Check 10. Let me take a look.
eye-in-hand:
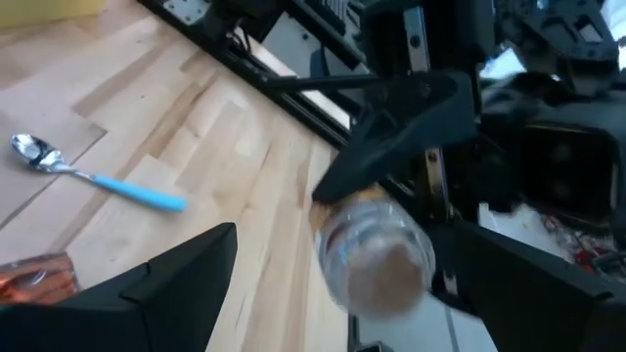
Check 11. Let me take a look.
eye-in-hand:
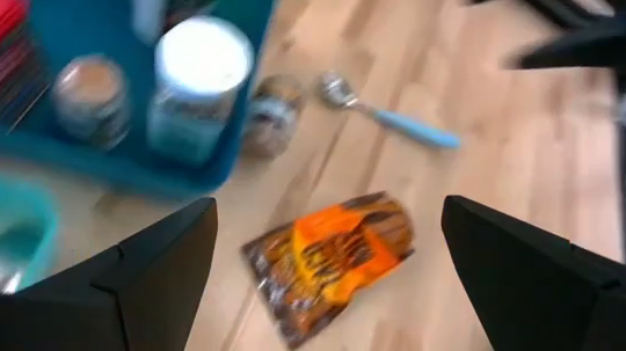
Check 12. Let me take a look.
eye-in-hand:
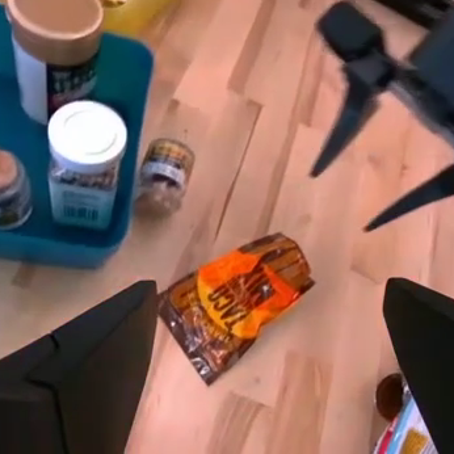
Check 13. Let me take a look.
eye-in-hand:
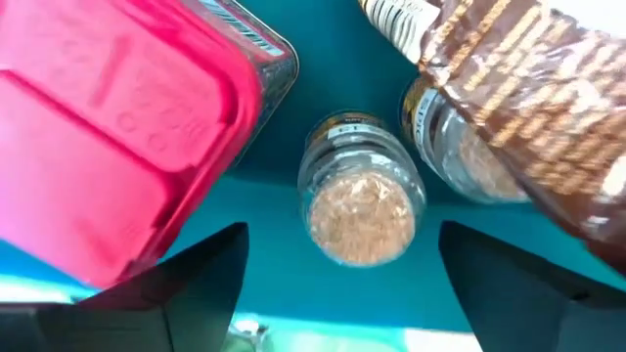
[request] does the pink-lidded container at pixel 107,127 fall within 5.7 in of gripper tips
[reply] Yes
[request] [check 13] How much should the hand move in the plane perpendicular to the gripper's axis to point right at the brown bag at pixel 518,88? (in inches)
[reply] Right by 1.3 in, up by 2.0 in
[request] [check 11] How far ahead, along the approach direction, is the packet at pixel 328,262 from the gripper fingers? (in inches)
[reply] Roughly 5.2 in
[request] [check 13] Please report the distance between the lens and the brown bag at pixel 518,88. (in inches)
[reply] Roughly 2.6 in
